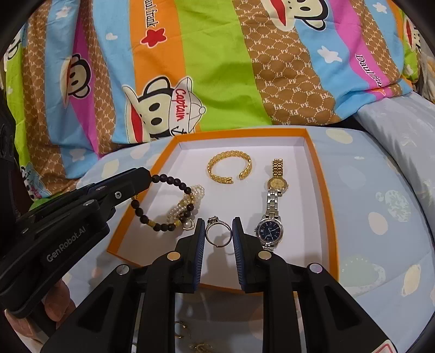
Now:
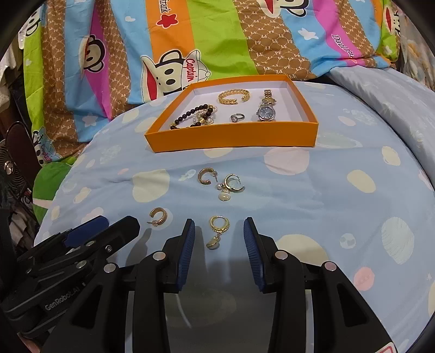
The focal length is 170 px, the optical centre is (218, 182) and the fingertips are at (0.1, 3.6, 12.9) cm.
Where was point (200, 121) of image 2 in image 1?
[175, 223]
